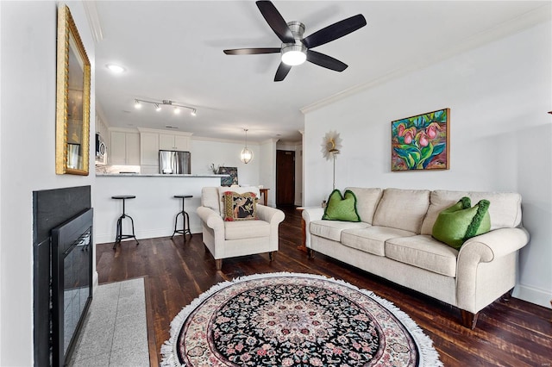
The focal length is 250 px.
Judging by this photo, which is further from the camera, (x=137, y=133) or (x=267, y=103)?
(x=137, y=133)

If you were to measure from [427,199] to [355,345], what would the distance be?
1817 millimetres

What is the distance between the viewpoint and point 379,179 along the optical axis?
353cm

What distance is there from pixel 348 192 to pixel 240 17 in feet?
7.70

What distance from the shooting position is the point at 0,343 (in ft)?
2.21

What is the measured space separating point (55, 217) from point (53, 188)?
145mm

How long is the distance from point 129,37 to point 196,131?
485 cm

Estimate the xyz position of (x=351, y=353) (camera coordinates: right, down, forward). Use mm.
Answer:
(450, 1016, 1496)

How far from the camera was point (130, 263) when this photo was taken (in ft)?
10.1

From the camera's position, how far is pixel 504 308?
2.07m

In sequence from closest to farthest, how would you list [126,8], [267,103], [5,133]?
[5,133] → [126,8] → [267,103]

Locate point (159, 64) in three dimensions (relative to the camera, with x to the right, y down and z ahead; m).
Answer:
(-1.42, -1.45, 3.04)

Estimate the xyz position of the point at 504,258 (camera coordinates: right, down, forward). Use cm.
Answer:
(183, 60, 201)

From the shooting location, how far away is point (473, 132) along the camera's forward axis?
2566mm

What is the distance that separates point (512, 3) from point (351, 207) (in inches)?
91.3

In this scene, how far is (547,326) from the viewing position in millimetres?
1805

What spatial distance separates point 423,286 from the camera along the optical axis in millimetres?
2080

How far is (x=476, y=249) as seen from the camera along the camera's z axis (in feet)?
5.73

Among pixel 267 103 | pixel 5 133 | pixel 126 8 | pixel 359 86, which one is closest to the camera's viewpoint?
pixel 5 133

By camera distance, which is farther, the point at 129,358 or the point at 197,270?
the point at 197,270

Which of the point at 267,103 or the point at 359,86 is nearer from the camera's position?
the point at 359,86

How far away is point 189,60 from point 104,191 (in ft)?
8.67

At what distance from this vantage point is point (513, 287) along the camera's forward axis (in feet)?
7.27
